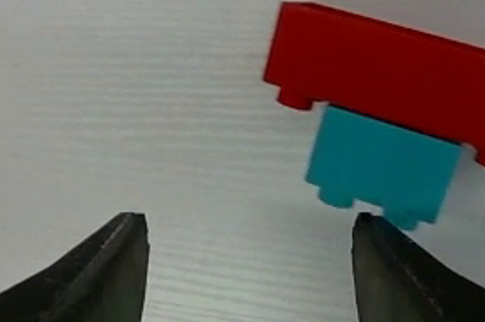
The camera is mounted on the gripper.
Would the centre of the photo get closer to the red brick @ <413, 78> if the red brick @ <413, 78> were nudged slightly leftward? Answer: yes
From the viewpoint of someone looking out from the camera, is the red brick @ <413, 78> on their left or right? Answer: right
Scanning sideways across the image, starting from which edge, right or left, would the cyan brick @ <384, 161> turn up sooner? Answer: right
